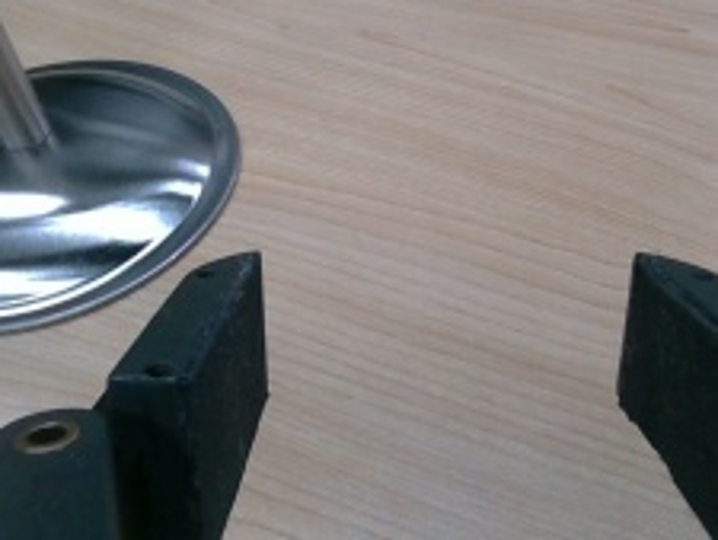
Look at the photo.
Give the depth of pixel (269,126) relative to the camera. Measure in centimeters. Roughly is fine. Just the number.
28
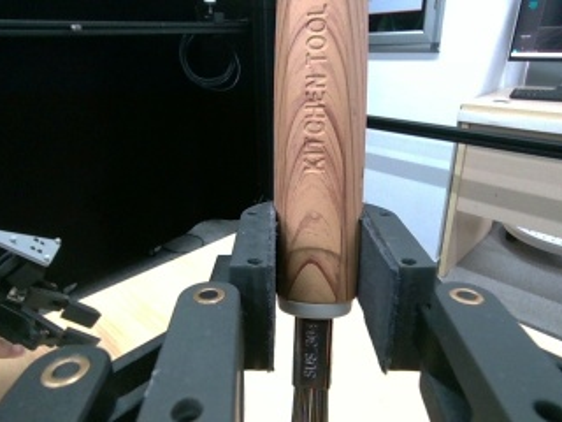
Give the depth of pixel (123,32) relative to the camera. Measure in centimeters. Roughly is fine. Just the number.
123
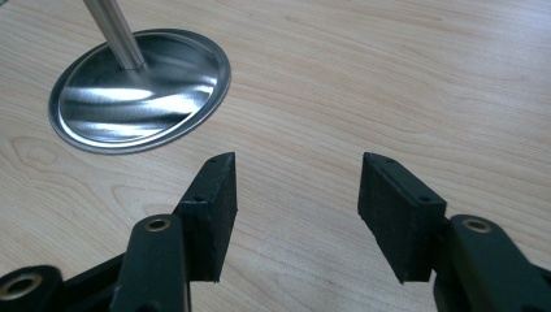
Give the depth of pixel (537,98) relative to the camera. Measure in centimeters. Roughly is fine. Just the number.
21
